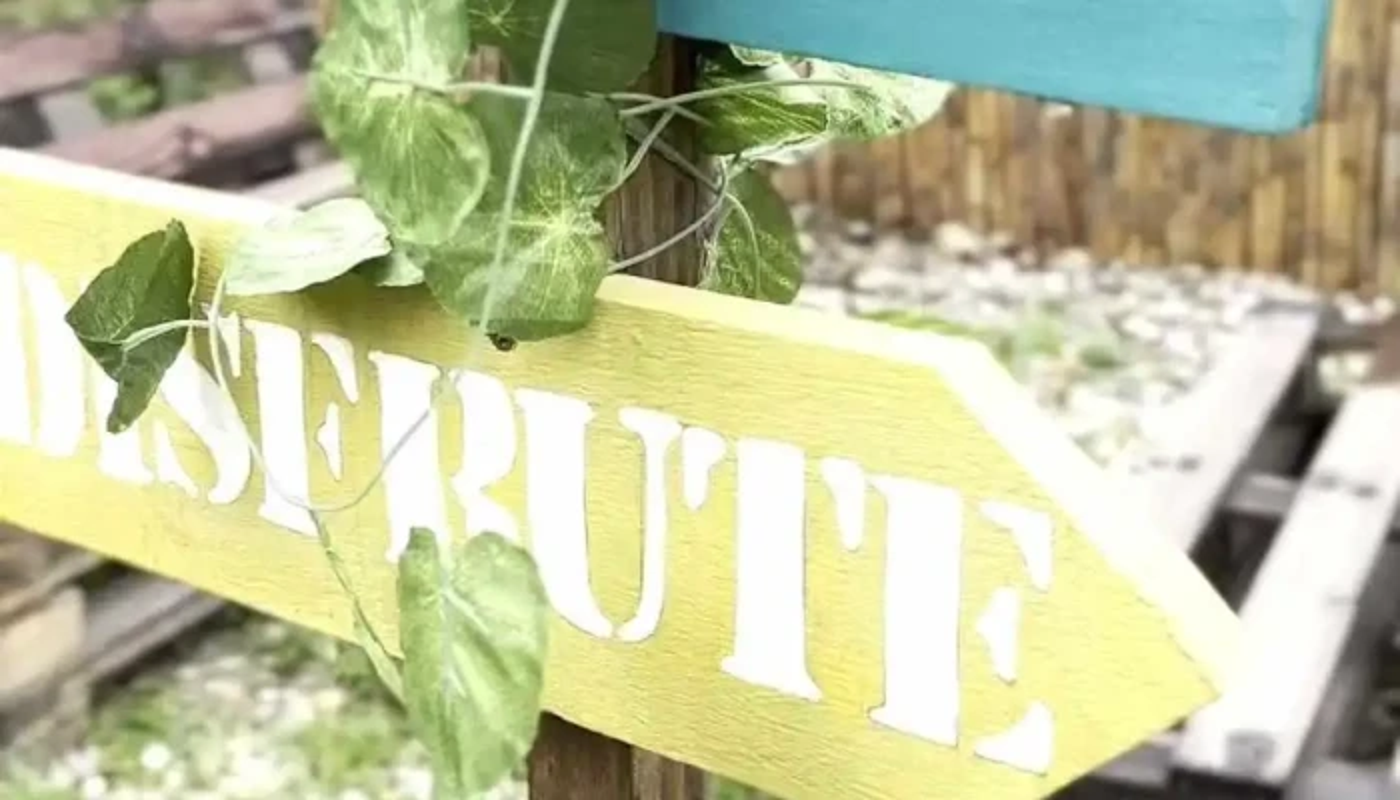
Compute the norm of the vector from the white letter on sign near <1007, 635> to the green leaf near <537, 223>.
168 millimetres
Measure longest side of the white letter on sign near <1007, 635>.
68 millimetres
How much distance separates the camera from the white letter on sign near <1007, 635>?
730 millimetres
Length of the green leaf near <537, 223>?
68 millimetres
